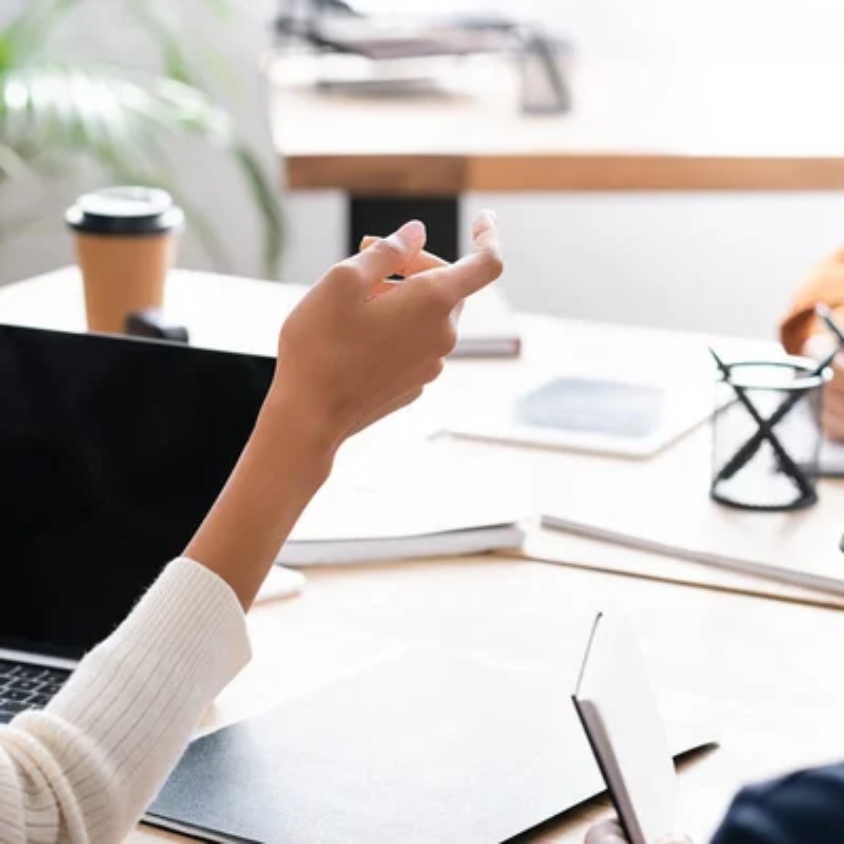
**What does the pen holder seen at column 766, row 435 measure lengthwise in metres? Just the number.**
0.12

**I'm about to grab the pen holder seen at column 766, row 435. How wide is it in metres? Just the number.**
0.08

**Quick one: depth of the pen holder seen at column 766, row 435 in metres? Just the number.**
2.18

